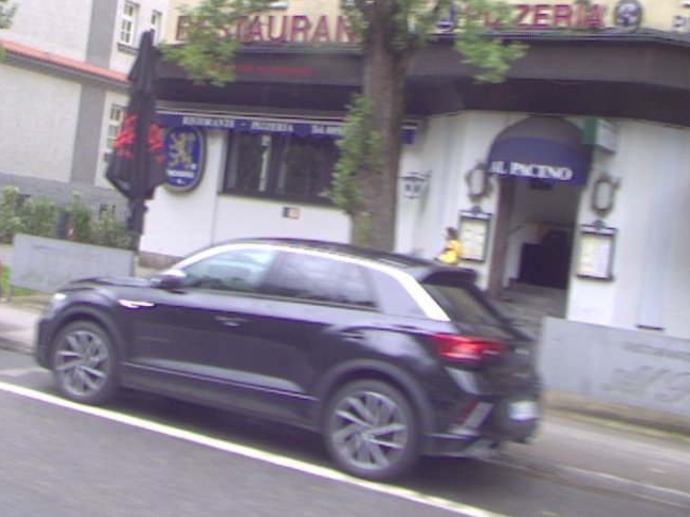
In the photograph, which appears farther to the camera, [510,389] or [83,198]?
[83,198]

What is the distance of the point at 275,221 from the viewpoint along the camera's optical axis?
2177 cm

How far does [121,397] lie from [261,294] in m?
1.92

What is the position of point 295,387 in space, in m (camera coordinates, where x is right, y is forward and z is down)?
(-0.36, 7.47, 0.88)

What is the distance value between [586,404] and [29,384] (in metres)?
5.86

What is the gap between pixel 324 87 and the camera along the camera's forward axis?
20599mm

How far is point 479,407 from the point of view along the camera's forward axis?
7066 millimetres

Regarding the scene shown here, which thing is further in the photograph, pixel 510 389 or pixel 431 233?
pixel 431 233

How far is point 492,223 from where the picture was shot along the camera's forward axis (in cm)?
1787

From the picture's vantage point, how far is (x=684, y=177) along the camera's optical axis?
1714cm

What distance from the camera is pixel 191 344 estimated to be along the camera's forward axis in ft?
26.0

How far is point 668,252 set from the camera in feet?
56.2

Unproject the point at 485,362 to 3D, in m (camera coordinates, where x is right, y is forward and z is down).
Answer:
(0.92, 7.12, 0.67)

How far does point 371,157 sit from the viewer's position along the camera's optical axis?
43.1 ft

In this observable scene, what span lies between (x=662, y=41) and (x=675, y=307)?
4176 mm

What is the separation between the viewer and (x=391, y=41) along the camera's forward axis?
13169mm

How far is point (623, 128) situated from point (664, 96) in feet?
2.60

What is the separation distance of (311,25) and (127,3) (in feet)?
49.9

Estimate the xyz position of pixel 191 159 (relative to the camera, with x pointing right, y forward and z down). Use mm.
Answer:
(-3353, 22618, -2074)

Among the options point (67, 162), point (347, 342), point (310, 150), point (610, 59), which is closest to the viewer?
point (347, 342)

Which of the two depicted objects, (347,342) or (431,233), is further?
(431,233)

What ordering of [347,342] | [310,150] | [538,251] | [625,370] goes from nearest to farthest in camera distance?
[347,342], [625,370], [538,251], [310,150]

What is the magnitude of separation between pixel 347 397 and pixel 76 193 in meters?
22.0
